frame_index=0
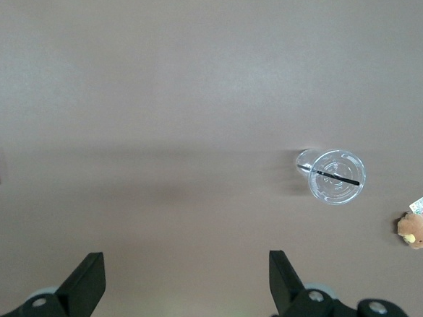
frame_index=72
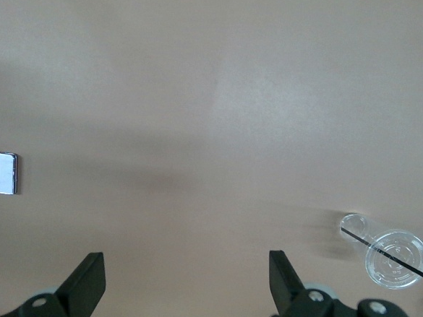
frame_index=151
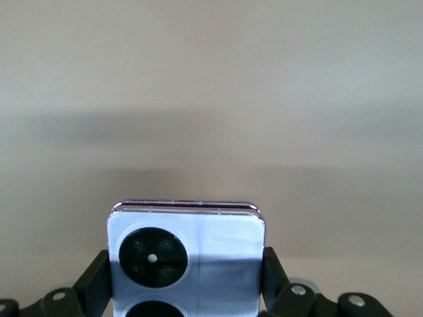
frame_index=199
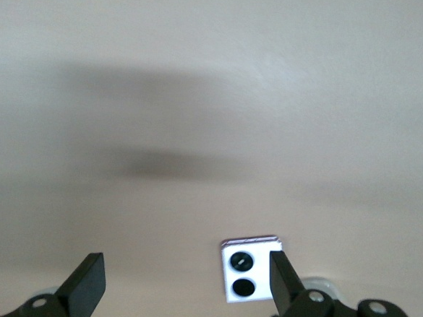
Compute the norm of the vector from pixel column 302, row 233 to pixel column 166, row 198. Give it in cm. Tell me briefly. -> The distance is about 18.2 cm.
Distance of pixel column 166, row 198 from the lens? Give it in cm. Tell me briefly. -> Depth: 34.9 cm.
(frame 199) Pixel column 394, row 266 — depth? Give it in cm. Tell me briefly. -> Roughly 38.2 cm.
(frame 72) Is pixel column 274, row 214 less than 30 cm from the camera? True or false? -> False.
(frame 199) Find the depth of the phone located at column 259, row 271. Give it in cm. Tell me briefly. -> Looks like 36.3 cm.
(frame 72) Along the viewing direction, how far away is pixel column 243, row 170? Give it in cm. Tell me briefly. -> Maybe 57.7 cm.
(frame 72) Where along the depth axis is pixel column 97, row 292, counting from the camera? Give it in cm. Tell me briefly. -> Roughly 13.8 cm from the viewpoint.
